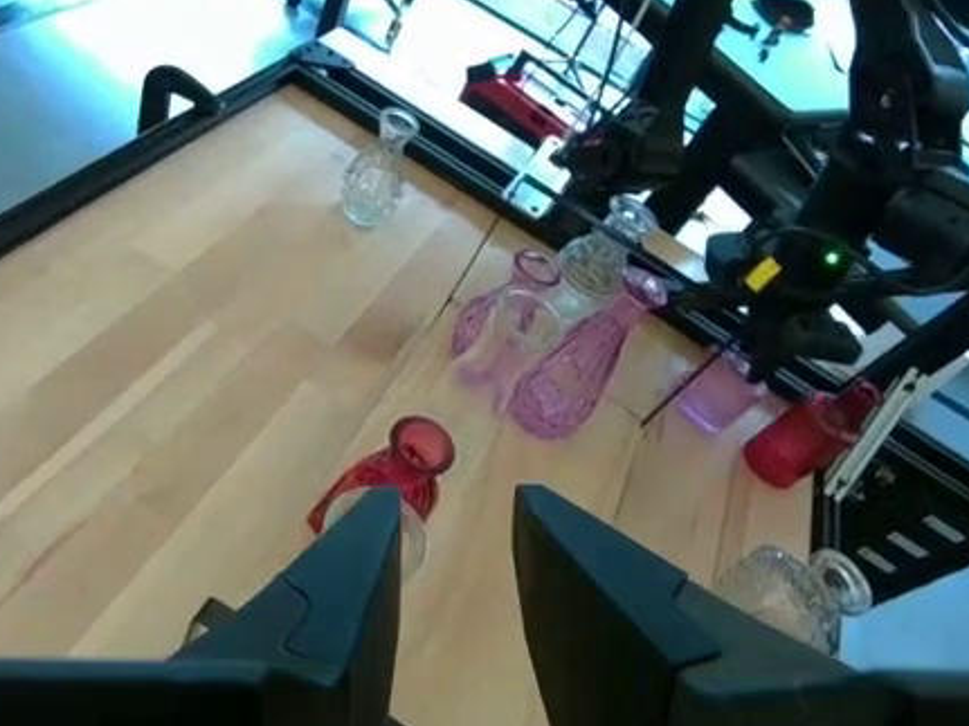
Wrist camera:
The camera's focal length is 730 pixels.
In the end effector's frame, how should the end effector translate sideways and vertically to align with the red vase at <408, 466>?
Right 1 mm; down 126 mm.
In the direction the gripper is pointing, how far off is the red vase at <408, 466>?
Approx. 272 mm.
